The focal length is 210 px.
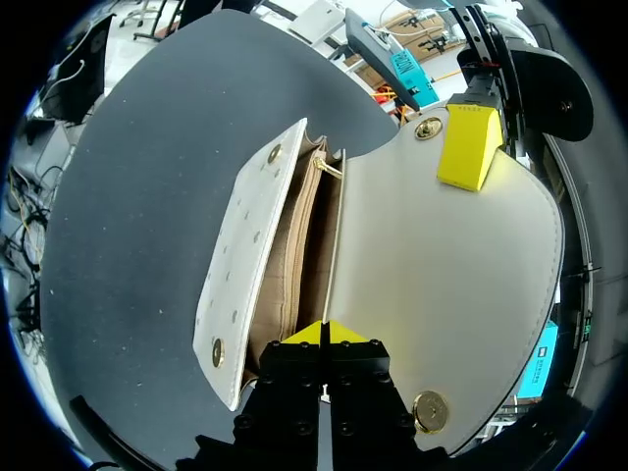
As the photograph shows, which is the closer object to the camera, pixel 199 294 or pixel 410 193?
pixel 410 193

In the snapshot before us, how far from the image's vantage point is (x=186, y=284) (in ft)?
0.552

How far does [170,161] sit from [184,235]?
8.4cm

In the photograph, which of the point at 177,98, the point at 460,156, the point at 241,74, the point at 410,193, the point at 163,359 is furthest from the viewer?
the point at 241,74

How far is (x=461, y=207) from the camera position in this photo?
2.84 inches

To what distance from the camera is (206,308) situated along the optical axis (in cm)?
15.3

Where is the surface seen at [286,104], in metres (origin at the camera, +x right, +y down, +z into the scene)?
(-0.063, -0.230, 0.285)

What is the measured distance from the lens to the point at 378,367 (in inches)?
2.67

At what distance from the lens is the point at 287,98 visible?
0.288 m

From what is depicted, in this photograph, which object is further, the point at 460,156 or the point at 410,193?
the point at 410,193

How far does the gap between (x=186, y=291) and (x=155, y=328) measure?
0.052 meters

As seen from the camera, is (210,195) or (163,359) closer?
(163,359)

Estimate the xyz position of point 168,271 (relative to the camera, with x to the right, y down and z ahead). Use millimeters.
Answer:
(-149, 27, 157)

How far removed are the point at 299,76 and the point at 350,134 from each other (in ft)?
0.558

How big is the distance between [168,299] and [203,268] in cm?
5.1

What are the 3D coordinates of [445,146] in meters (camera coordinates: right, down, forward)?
(0.054, -0.042, 0.073)

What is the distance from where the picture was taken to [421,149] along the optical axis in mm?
97

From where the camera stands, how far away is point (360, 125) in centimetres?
43.4

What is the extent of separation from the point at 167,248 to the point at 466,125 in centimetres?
24.0

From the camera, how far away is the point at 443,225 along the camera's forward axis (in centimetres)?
8.0

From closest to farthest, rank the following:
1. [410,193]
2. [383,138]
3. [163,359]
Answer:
[410,193] < [163,359] < [383,138]

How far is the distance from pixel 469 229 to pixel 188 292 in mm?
222

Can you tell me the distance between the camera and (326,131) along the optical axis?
341 millimetres
